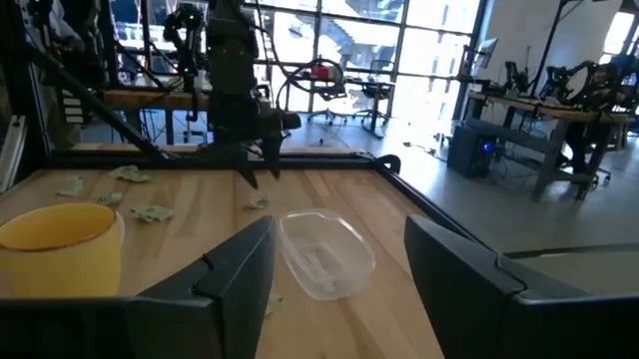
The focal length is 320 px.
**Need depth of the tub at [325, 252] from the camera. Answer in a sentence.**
Its depth is about 46 centimetres.

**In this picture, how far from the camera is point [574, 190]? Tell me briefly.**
About 339 centimetres.

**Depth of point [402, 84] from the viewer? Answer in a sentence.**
That's 478 centimetres.

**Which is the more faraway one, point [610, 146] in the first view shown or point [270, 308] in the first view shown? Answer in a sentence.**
Point [610, 146] in the first view shown lies farther out.

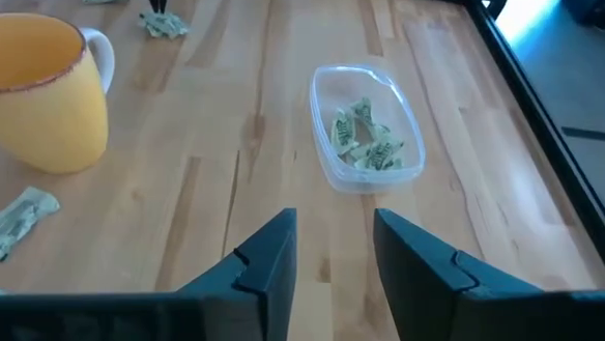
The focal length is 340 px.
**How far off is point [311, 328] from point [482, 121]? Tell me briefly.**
About 33 centimetres, straight-line.

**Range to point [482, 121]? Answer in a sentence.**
It's 41 centimetres away.

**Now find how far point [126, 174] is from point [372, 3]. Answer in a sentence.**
It comes to 47 centimetres.

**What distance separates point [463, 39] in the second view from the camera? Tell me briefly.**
About 53 centimetres.

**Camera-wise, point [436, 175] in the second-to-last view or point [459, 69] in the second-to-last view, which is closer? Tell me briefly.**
Closer: point [436, 175] in the second-to-last view

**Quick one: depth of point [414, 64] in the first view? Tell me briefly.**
Close to 476 centimetres.

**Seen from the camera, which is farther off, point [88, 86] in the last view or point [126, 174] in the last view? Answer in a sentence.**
Point [126, 174] in the last view sits farther back.

